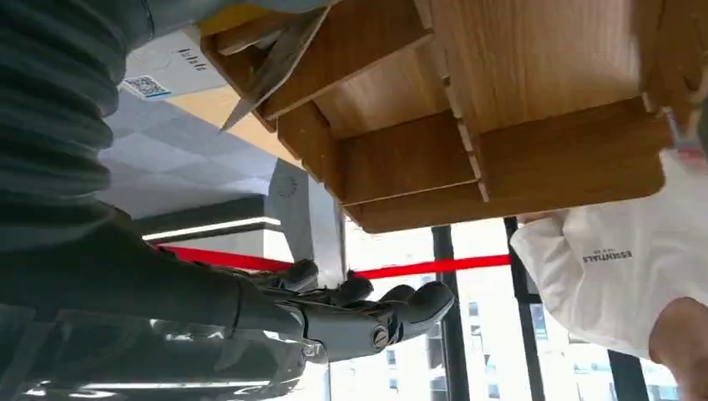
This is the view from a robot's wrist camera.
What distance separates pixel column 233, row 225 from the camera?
3.39 metres

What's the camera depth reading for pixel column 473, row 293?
3.39 metres

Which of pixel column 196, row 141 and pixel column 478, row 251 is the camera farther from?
Pixel column 478, row 251

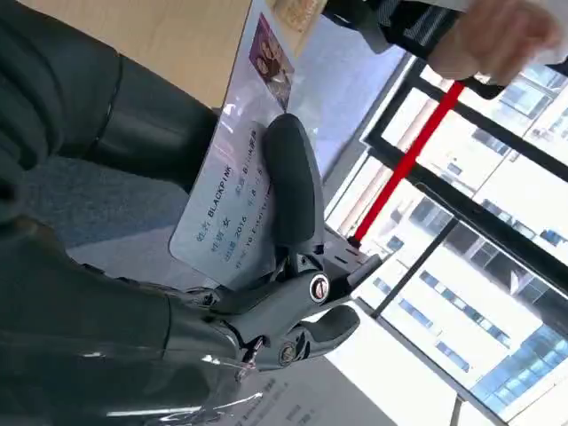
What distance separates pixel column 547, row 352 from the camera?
3.31 metres

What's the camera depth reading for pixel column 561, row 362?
3.27 metres

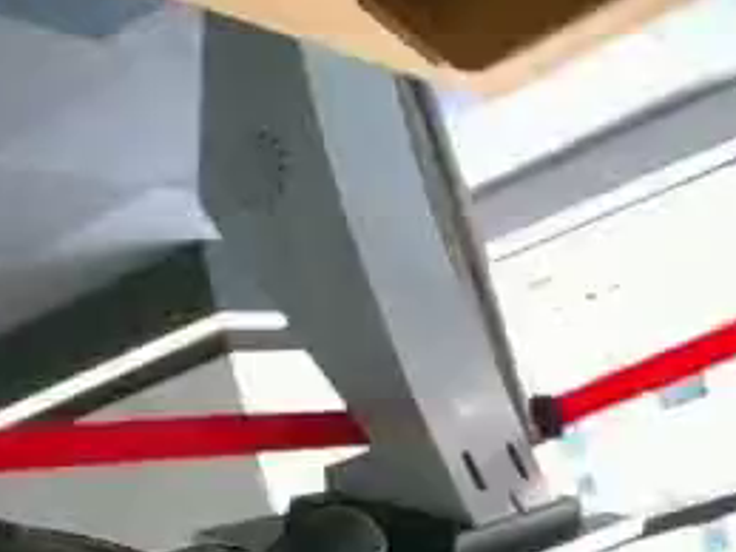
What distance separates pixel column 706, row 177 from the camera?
3.78 metres

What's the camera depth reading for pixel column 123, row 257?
3.40 metres

